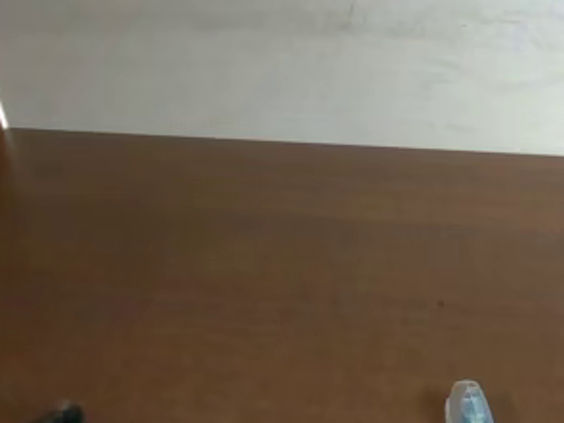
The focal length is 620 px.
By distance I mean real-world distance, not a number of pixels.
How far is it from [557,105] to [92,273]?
0.429 metres

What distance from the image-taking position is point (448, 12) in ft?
1.806

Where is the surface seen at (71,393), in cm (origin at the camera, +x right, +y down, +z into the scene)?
(-11.3, 10.1, 36.6)

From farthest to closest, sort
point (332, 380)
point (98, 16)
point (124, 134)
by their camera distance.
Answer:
point (124, 134), point (98, 16), point (332, 380)

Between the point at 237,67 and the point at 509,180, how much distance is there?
29.7 centimetres

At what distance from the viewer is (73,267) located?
0.488 meters

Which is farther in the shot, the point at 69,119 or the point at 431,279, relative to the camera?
the point at 69,119

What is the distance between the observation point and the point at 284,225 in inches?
20.12

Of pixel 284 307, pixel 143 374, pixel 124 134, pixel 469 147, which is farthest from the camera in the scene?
pixel 124 134

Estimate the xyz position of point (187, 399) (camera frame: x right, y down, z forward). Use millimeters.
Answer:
(-49, 102, 351)

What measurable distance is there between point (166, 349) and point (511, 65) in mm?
394

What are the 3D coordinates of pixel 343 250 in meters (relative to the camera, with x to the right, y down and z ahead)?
(0.048, 0.030, 0.468)

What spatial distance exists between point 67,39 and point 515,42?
1.513ft

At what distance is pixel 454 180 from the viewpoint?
1.812 ft

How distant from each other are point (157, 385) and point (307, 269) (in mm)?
135

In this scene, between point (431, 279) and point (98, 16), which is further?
point (98, 16)

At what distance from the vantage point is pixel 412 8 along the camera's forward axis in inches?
22.10

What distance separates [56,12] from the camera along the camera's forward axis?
690mm

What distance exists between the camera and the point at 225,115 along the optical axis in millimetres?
681

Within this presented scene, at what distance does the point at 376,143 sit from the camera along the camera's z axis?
0.638 m

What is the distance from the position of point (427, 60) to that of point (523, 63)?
90 millimetres

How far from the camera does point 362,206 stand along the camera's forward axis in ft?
1.721

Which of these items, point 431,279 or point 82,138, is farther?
point 82,138
